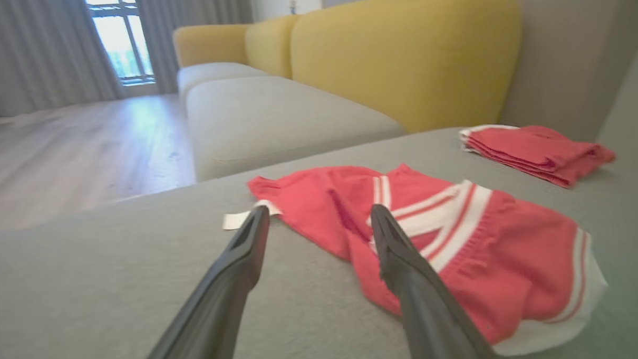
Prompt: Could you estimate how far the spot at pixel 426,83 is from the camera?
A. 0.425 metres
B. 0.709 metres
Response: B

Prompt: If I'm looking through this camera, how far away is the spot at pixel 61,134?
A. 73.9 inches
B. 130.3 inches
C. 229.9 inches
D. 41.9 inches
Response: A

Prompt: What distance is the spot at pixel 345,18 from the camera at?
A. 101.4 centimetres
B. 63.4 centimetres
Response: A

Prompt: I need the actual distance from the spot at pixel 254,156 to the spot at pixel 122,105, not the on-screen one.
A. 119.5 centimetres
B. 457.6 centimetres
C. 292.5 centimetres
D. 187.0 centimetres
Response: C

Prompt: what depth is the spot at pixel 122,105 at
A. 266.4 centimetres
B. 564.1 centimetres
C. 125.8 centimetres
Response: A

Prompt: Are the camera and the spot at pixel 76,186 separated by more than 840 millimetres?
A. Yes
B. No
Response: A

